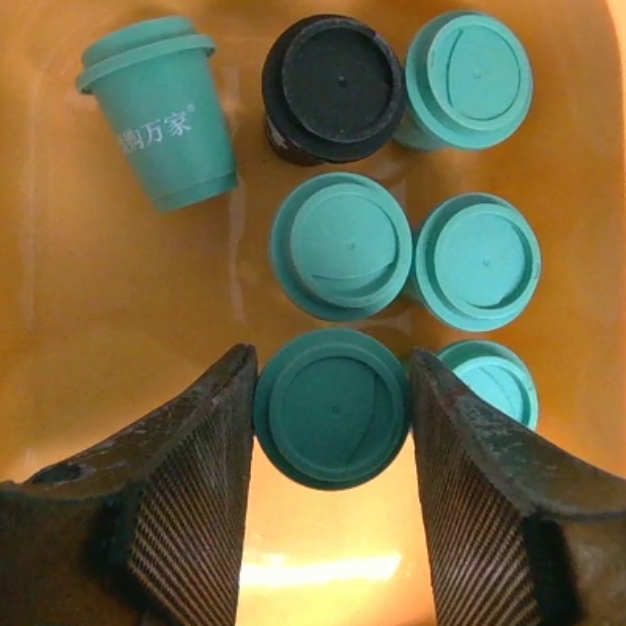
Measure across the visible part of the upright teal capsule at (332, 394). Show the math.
True size ≈ 3.6 cm
Edge pixels: (332, 328), (332, 489)
Size in pixels = 489 − 328 = 161 px
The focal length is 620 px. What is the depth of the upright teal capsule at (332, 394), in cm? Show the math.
Depth = focal length × true size ÷ size in pixels = 620 × 3.6 ÷ 161 = 13.9 cm
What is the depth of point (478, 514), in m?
0.075
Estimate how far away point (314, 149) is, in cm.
14.8
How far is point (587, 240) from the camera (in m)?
0.155
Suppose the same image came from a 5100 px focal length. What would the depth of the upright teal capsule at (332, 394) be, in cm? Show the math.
Depth = focal length × true size ÷ size in pixels = 5100 × 3.6 ÷ 161 = 114.0 cm
